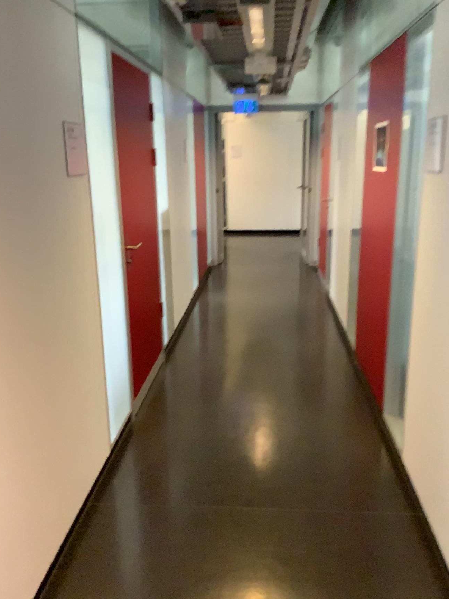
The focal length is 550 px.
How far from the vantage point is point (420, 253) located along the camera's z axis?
2245 mm

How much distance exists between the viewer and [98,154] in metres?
2.52

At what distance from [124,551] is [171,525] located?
0.77ft

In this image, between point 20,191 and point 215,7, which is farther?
point 215,7

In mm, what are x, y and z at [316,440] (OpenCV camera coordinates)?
(520, 795, 3106)

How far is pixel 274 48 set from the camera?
370 cm

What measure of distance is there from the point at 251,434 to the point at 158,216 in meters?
1.53

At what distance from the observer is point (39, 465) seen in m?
1.97

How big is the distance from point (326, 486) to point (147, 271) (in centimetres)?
165

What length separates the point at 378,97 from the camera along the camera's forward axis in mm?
3568

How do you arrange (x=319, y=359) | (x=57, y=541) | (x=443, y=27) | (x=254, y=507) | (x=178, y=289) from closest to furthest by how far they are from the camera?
(x=443, y=27) → (x=57, y=541) → (x=254, y=507) → (x=319, y=359) → (x=178, y=289)

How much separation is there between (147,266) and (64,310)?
123 centimetres

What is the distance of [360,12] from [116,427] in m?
3.87

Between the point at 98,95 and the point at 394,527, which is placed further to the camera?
the point at 98,95

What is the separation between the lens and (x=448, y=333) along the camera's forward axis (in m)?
2.06

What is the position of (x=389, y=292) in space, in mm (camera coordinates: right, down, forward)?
(918, -41, 3048)

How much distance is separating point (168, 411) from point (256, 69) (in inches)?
116

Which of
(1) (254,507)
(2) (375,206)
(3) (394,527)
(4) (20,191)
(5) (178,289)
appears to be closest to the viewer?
(4) (20,191)

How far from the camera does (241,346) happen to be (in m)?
4.62

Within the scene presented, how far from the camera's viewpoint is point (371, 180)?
3.69m

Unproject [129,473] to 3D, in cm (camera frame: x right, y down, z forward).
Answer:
(-48, 88, 280)

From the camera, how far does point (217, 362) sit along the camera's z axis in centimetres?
430

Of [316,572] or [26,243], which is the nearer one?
[26,243]
